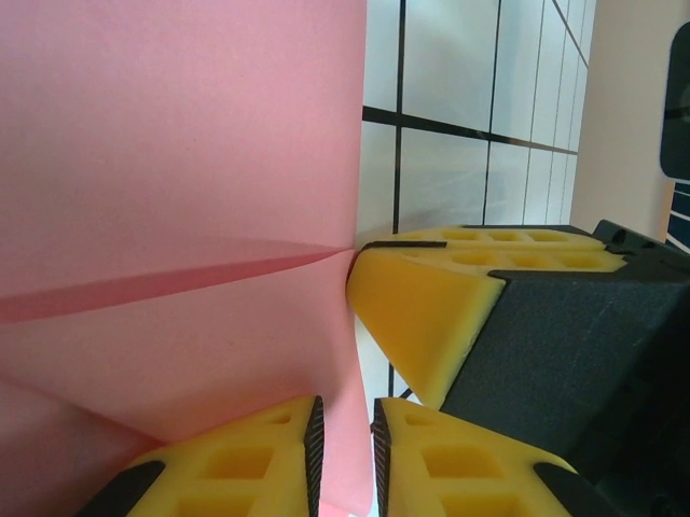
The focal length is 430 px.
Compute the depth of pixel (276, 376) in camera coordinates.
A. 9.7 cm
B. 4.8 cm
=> A.
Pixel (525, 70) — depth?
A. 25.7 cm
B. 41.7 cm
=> A.
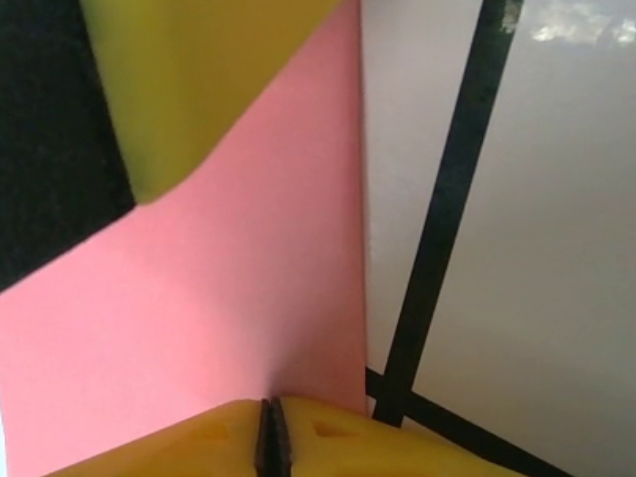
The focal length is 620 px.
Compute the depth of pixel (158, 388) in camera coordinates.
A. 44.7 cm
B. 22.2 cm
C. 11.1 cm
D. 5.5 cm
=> C.
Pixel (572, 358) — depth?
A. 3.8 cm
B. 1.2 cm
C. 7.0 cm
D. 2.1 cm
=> C.
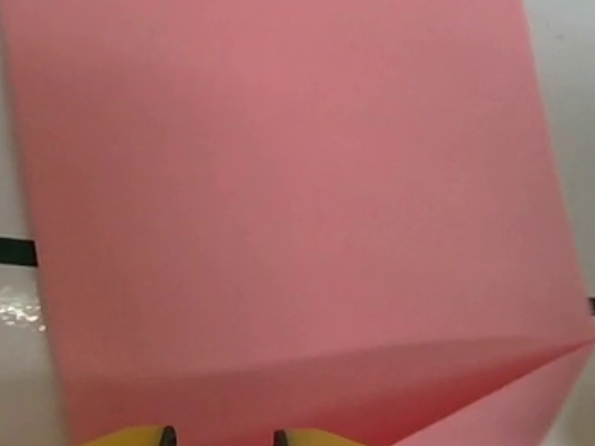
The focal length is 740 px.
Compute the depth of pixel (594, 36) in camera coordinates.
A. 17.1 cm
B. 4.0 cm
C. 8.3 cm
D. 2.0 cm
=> A.
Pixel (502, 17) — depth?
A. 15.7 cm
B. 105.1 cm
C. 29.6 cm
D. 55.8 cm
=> A.
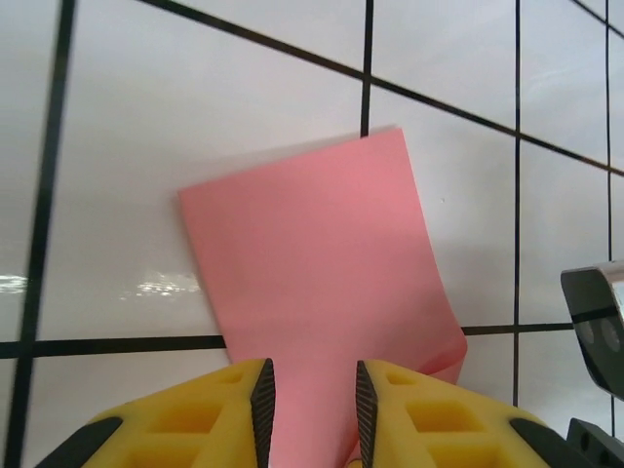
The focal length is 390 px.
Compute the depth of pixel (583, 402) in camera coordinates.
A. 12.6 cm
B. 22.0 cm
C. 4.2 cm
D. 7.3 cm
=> B.
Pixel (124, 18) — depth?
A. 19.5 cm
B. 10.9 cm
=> B.
